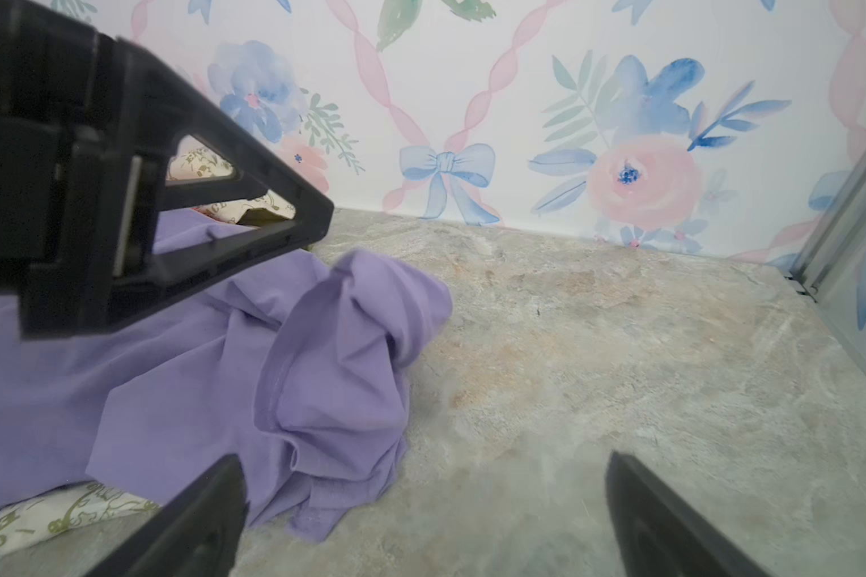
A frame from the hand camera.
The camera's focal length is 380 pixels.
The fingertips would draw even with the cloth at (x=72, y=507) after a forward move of 9.5 cm.
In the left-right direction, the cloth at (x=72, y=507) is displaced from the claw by 23.1 cm left.
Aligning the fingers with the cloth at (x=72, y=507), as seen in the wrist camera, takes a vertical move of 16.3 cm down.
